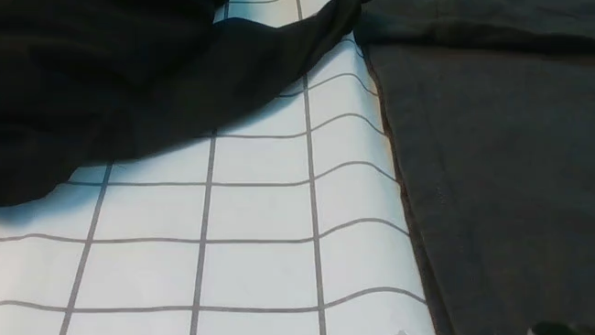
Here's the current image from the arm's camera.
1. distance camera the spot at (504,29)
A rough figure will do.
Approx. 47 centimeters.
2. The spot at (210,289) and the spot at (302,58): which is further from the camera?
The spot at (302,58).
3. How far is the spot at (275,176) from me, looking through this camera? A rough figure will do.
Approx. 39 centimeters.
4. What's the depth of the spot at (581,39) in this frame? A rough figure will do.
Approx. 47 centimeters.
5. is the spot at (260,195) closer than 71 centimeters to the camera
Yes.
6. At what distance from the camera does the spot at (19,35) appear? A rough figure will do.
Approx. 35 centimeters.
